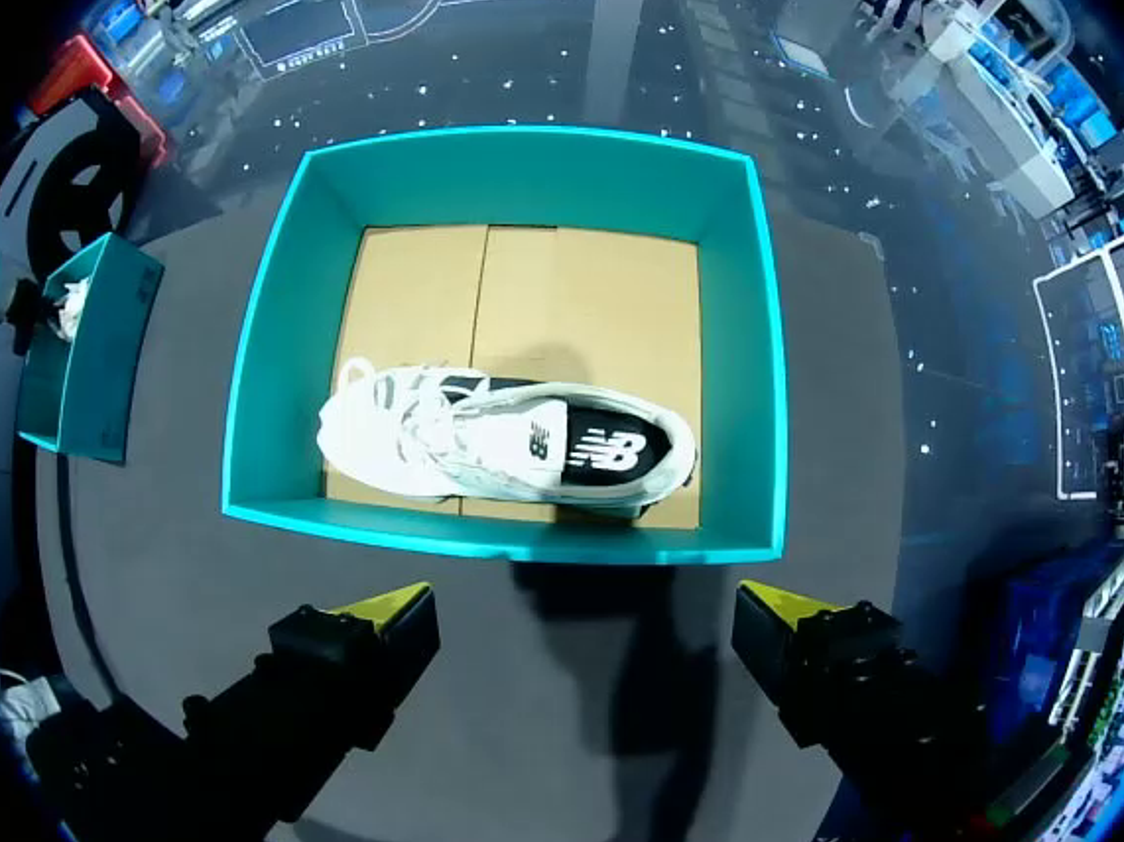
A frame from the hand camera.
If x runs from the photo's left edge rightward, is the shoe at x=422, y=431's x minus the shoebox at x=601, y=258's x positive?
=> No.
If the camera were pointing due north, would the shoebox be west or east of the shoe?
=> East.
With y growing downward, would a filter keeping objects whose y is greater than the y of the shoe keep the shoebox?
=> No.
